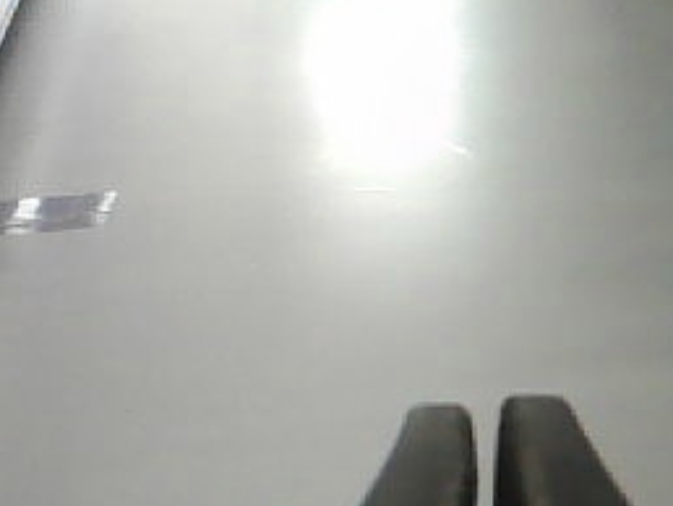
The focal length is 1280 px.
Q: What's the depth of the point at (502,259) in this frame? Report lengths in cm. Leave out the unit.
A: 206.7
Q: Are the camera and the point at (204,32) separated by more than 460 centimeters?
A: nope
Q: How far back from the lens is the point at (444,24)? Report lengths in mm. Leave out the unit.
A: 3098
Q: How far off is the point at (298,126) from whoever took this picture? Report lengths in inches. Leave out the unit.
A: 103.1
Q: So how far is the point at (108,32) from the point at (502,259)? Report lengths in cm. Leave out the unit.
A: 150.5
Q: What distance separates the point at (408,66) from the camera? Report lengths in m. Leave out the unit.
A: 2.863
